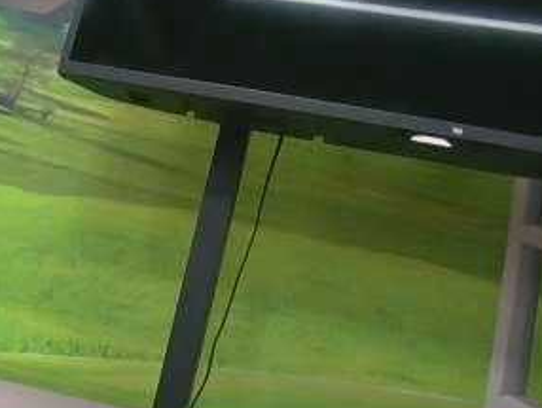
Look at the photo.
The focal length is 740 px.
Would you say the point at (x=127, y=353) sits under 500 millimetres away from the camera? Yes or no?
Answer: No
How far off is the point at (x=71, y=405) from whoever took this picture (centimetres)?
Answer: Around 99.0 centimetres.
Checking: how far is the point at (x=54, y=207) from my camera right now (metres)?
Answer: The camera is 1.085 metres from the point at (x=54, y=207).
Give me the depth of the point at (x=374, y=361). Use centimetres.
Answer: Estimated at 103.9 centimetres.
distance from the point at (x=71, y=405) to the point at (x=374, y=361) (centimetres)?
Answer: I get 42.6 centimetres.
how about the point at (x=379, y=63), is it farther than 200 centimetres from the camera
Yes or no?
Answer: No
